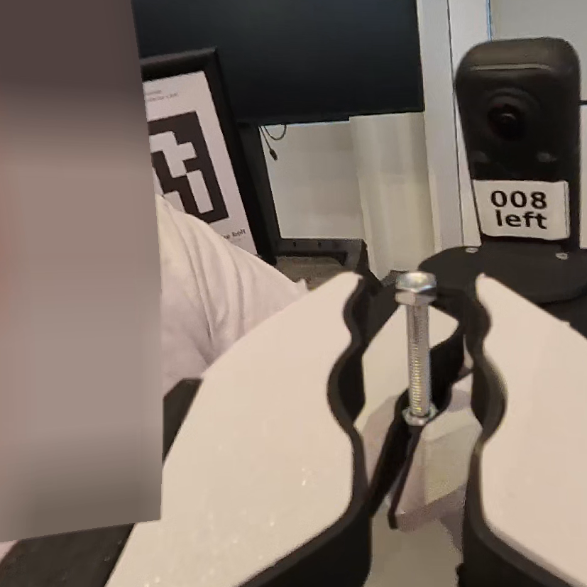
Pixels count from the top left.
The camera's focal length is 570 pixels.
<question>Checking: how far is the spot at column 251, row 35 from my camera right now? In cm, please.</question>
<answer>177</answer>
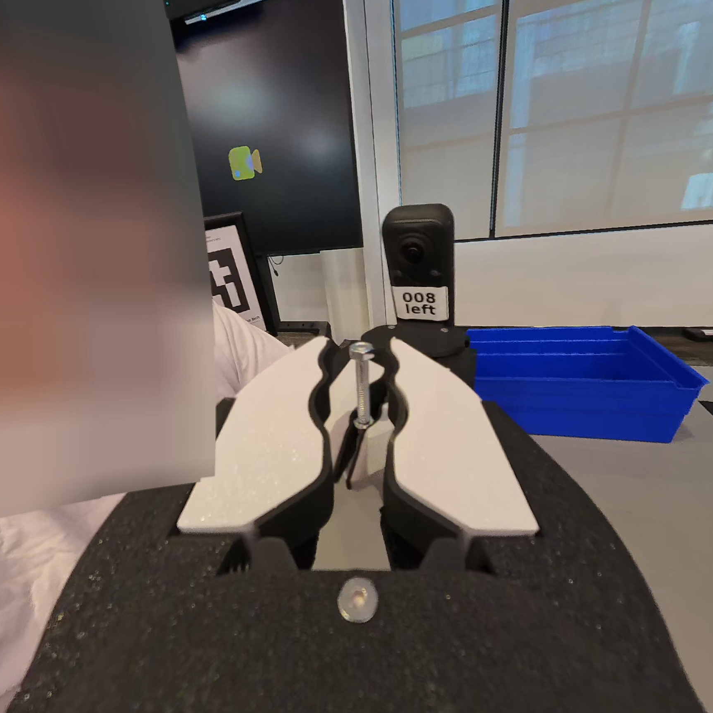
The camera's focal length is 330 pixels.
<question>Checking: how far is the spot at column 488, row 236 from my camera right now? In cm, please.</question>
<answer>267</answer>
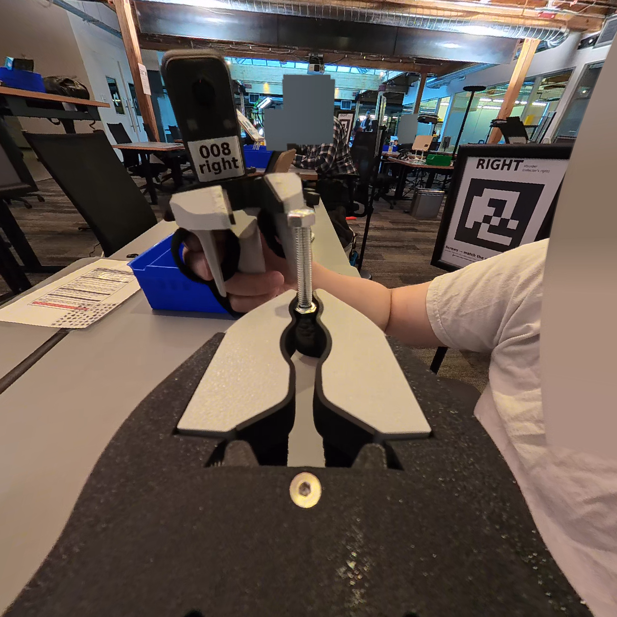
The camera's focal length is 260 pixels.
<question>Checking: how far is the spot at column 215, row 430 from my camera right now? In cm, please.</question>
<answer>6</answer>
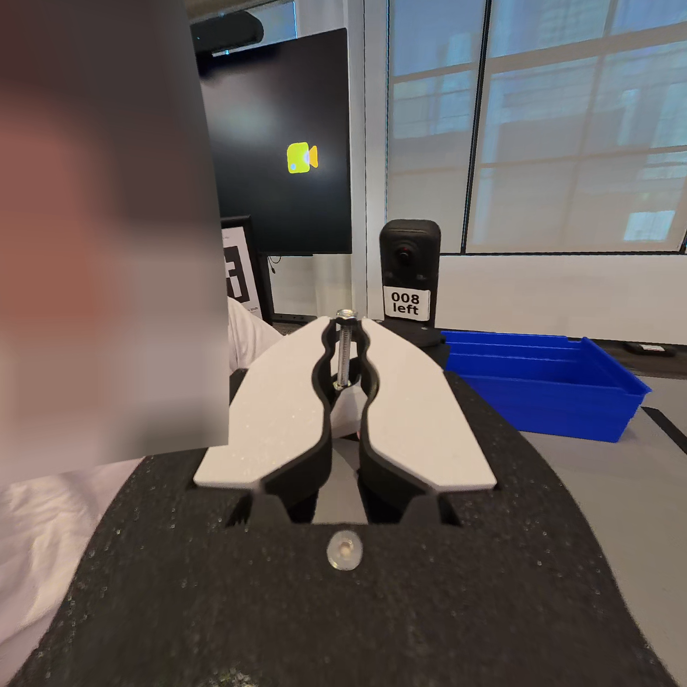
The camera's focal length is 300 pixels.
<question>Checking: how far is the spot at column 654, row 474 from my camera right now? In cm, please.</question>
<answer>40</answer>
